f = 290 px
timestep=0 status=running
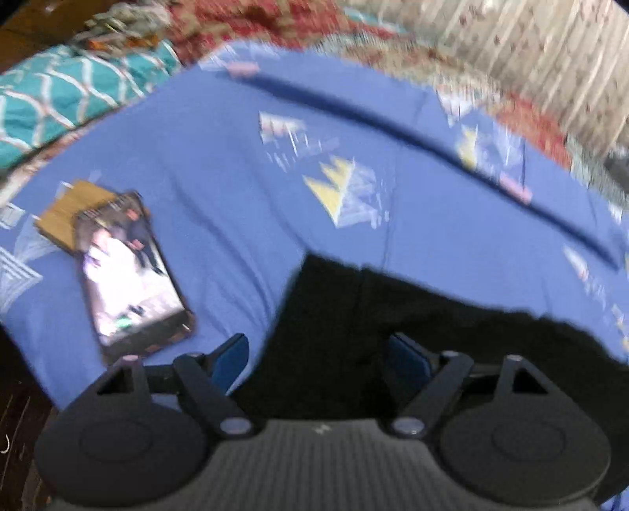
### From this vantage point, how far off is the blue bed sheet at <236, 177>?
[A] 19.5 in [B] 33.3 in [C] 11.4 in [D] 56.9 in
C

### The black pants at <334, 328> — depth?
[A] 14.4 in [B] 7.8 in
B

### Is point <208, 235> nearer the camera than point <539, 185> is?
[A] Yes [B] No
A

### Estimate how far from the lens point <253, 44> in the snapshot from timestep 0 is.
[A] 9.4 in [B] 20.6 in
B

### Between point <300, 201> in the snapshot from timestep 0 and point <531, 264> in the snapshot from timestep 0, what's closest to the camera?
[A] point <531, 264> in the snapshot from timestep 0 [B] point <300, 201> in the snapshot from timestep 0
B

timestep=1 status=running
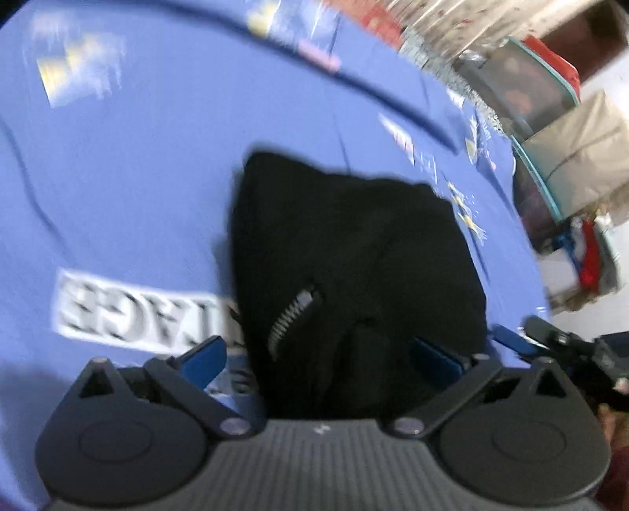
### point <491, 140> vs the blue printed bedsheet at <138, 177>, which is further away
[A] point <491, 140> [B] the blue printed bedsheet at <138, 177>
A

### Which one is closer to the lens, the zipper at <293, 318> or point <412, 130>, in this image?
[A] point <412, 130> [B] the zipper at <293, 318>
B

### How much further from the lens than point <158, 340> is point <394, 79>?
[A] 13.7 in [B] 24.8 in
A

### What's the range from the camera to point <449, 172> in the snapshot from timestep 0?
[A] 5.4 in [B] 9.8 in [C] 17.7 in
C

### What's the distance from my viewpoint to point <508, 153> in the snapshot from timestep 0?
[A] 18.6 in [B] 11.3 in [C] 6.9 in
A

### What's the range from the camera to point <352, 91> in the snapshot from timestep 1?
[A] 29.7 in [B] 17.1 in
B

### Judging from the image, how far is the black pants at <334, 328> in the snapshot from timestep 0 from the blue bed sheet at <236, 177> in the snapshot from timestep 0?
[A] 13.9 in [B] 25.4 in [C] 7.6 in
C

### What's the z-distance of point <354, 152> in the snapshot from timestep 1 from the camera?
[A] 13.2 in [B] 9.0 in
A

